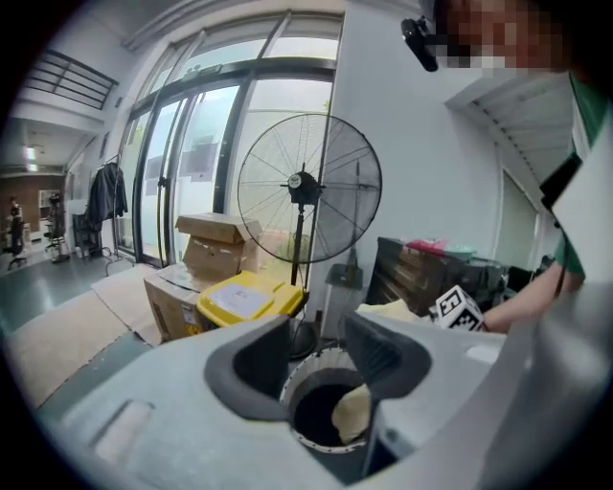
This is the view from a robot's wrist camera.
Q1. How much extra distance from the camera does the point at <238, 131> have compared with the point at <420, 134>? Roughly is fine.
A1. ~0.27 m

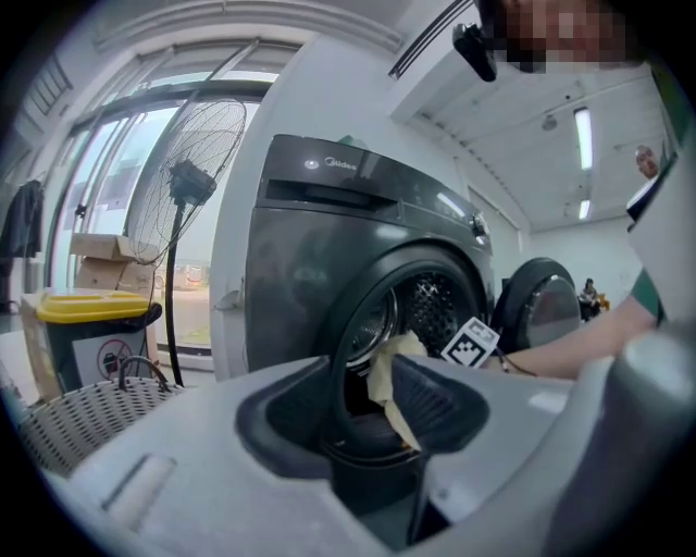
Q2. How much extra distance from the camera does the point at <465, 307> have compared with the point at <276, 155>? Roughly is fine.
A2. ~0.18 m

